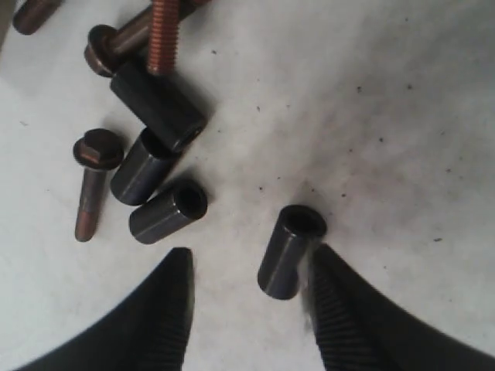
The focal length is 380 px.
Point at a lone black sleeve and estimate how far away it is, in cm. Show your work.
Location: (287, 251)
Opposite edges: (274, 298), (308, 206)
Apparent size = √((308 - 274)² + (298 - 206)²) = 98 px
True size ≈ 3.8 cm
Distance = focal length × true size / apparent size = 380 × 3.8 / 98 = 14.7 cm
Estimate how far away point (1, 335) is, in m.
0.340
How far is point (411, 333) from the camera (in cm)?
7.1
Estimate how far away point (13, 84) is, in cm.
18.9
